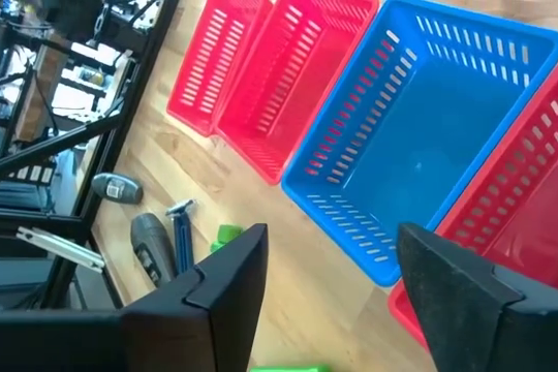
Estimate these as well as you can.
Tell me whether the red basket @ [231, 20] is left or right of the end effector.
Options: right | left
left
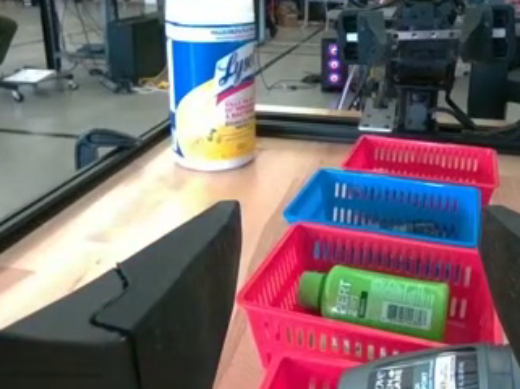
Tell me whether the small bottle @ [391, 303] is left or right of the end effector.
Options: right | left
right
